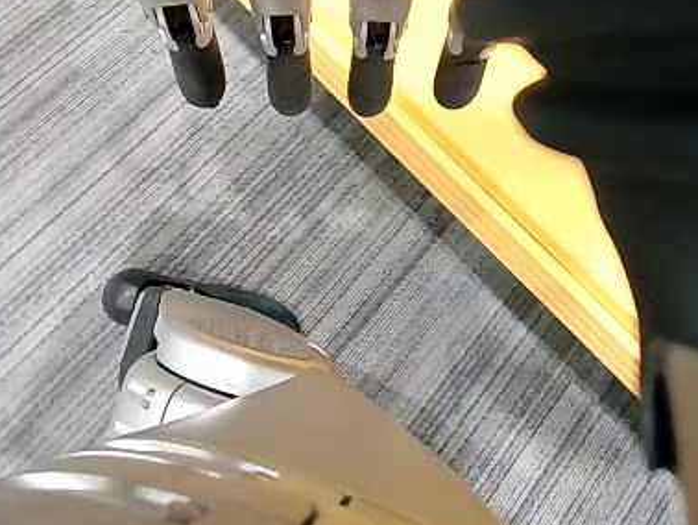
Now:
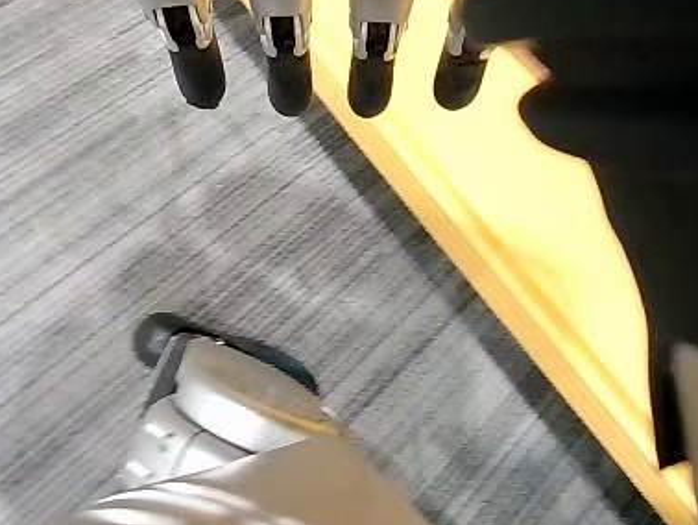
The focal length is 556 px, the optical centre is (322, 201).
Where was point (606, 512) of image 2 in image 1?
[604, 416]
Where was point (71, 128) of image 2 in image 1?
[10, 90]
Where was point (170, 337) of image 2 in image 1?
[139, 292]
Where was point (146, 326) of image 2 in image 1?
[114, 283]
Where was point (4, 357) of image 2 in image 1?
out of view
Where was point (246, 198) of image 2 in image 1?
[205, 143]
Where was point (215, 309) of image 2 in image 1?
[185, 260]
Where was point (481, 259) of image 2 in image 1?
[440, 170]
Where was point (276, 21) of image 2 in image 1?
on the gripper
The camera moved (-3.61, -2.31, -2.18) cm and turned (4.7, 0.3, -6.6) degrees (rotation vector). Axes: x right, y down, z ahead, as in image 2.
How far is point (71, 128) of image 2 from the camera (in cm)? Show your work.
Match in image 1: (10, 90)
Lens distortion: small
With the camera's turn undone = (10, 90) rotated by (-4.7, -0.3, 6.6) degrees = (23, 102)
Parallax in x = 23 - 71 = -48 px
Pixels from centre = 23 - 322 = -299 px
Depth = (focal length * move right - pixels from centre * move ahead) / parallax = (556 * (-3.61) - (-299) * (-2.18)) / (-48) = (-2007.16 - 651.82) / (-48) = -2658.98 / (-48) = 55.4 cm
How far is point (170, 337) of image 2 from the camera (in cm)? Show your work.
Match in image 1: (139, 292)
Lens distortion: small
With the camera's turn undone = (139, 292) rotated by (-4.7, -0.3, 6.6) degrees = (121, 317)
Parallax in x = 121 - 170 = -49 px
Pixels from centre = 121 - 322 = -201 px
Depth = (focal length * move right - pixels from centre * move ahead) / parallax = (556 * (-3.61) - (-201) * (-2.18)) / (-49) = (-2007.16 - 438.18) / (-49) = -2445.34 / (-49) = 49.9 cm
